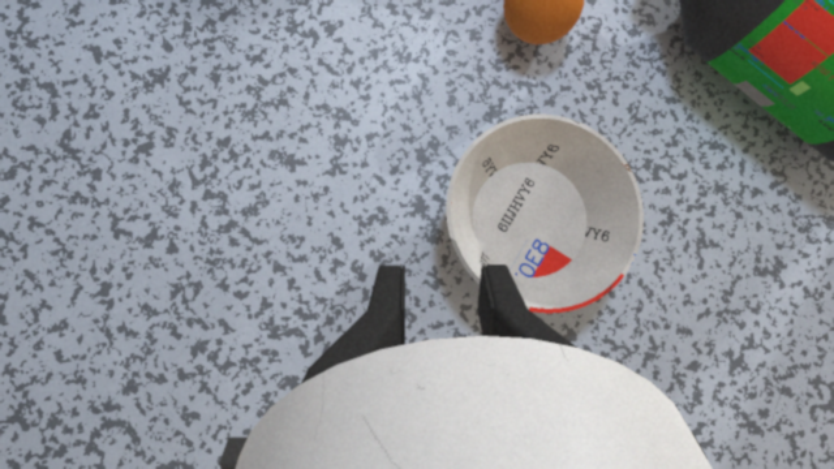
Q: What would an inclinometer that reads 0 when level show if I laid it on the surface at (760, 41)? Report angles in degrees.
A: 66
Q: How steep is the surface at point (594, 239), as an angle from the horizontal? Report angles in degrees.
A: 58
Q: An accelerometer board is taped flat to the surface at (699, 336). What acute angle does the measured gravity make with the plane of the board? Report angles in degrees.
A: 90
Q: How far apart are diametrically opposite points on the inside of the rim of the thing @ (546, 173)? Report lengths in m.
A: 0.089
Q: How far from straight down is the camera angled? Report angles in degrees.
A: 8
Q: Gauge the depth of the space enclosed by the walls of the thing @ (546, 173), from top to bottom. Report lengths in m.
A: 0.024
